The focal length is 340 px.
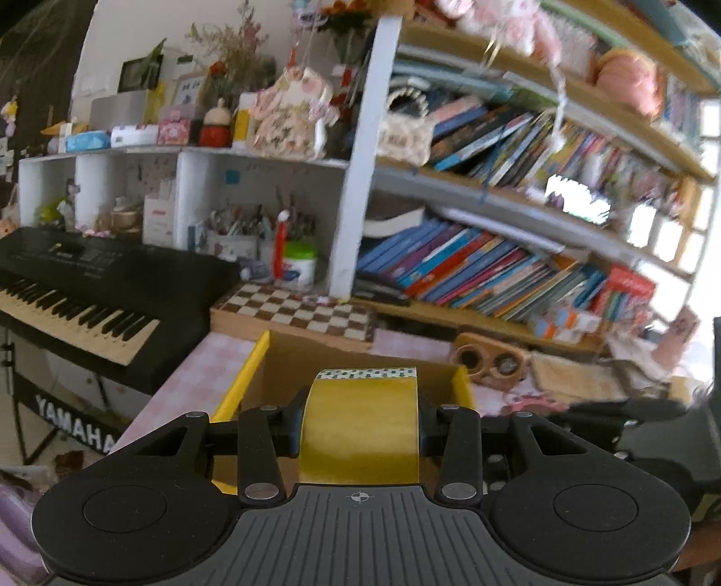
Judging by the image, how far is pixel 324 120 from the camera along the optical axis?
0.542m

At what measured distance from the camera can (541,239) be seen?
0.662m

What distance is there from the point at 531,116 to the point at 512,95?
0.212 ft

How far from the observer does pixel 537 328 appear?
71.5cm

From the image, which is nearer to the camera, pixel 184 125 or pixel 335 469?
pixel 335 469

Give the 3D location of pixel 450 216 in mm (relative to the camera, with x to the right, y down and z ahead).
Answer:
(178, -191, 640)

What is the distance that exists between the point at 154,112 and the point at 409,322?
95.7 cm

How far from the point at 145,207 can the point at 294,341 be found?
66.6cm

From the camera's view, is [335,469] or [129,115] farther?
[129,115]

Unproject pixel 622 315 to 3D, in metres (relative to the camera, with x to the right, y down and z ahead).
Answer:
(0.699, 0.011, 0.704)

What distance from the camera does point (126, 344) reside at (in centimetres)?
43.8

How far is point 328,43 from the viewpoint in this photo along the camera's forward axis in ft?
2.042

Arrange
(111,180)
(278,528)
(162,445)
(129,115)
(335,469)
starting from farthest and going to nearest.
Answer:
(111,180) > (129,115) > (335,469) > (162,445) > (278,528)

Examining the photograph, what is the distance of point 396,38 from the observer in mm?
458

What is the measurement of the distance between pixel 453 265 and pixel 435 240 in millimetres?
68

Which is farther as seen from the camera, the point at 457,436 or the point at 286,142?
the point at 286,142

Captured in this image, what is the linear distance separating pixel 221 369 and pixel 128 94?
3.095 ft

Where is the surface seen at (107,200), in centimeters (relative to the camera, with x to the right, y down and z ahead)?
(-80.5, -35.1, 79.6)

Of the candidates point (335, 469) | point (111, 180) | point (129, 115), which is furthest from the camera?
point (111, 180)

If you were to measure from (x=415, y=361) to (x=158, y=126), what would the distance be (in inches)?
30.15

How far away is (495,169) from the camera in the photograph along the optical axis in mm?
628

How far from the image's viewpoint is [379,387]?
118 mm

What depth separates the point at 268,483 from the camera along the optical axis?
62 millimetres
